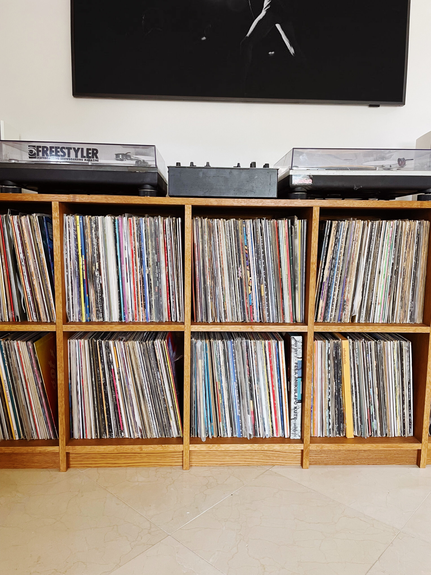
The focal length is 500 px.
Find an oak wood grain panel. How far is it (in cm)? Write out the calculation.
Position in the image: (187, 339)
Endpoints: (187, 205), (187, 467)
Apparent size = 467 - 205 = 262 px
Physical size ≈ 77.1 cm
Depth = focal length * physical size / apparent size = 500 * 77.1 / 262 = 147.1 cm
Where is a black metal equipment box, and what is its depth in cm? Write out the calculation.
Position in the image: (222, 182)
Endpoints: (169, 180), (276, 183)
Apparent size = sqrt((276 - 169)^2 + (183 - 180)^2) = 107 px
Physical size ≈ 30.0 cm
Depth = focal length * physical size / apparent size = 500 * 30.0 / 107 = 140.2 cm
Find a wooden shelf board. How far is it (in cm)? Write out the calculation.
Position in the image: (122, 326)
Endpoints: (62, 326), (183, 326)
Apparent size = 183 - 62 = 121 px
Physical size ≈ 35.2 cm
Depth = focal length * physical size / apparent size = 500 * 35.2 / 121 = 145.5 cm
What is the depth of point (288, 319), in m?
1.526
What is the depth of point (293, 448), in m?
1.528
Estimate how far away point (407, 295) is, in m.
1.522
